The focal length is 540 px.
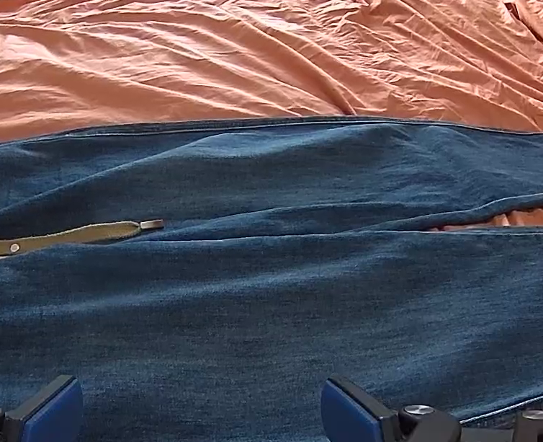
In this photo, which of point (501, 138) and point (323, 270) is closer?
point (323, 270)

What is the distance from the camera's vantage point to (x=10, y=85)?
0.671m

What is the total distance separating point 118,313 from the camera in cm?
37.2

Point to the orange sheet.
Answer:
[271, 63]

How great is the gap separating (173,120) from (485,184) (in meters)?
0.385

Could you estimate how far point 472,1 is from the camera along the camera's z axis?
105.9 centimetres

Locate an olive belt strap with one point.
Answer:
(27, 244)

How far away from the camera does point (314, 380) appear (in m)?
0.373

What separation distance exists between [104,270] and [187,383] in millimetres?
112

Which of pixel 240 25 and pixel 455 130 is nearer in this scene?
pixel 455 130

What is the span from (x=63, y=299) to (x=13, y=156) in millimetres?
234

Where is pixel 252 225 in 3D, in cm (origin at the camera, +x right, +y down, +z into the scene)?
(-1.7, 0.4, 48.7)

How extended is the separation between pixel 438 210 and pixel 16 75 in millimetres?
599

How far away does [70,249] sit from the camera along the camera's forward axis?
15.66 inches

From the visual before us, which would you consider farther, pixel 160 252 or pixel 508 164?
pixel 508 164

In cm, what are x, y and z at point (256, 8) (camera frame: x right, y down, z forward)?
(-2.2, -42.6, 101.6)

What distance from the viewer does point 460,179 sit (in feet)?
1.983

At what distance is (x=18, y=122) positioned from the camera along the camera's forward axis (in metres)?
0.604

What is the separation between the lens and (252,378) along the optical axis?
1.210ft
